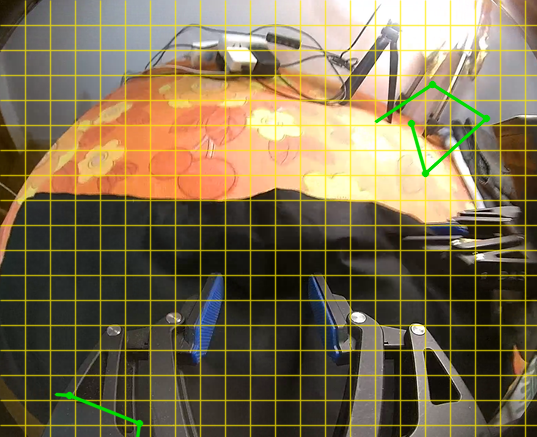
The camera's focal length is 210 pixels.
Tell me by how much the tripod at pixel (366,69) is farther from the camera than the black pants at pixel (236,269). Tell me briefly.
Something like 14.1 cm.

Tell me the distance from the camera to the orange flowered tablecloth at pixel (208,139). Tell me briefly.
It's roughly 20.4 cm from the lens.

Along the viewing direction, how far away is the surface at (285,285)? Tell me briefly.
Depth: 12.5 cm.

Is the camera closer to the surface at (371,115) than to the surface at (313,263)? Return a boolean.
false

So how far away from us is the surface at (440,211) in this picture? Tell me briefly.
Approximately 21.5 cm.

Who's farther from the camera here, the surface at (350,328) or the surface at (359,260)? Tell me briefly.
I'd go with the surface at (359,260).

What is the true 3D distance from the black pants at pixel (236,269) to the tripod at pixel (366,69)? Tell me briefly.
Estimated: 36.9 cm.

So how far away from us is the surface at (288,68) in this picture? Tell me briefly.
Around 39.1 cm.

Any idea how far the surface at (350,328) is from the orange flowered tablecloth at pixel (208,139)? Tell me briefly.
roughly 20.6 cm

